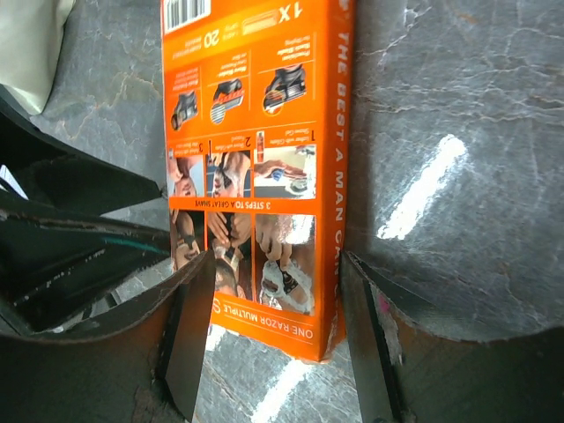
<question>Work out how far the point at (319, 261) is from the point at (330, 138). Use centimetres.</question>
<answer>4.7cm</answer>
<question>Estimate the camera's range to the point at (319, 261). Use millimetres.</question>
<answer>133mm</answer>
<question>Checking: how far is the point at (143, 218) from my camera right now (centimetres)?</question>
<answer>27.5cm</answer>
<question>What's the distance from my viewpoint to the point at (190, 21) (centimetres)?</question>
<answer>16.7cm</answer>
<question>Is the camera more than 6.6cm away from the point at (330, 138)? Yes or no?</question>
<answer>Yes</answer>
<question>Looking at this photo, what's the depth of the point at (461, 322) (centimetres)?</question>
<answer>7.5cm</answer>
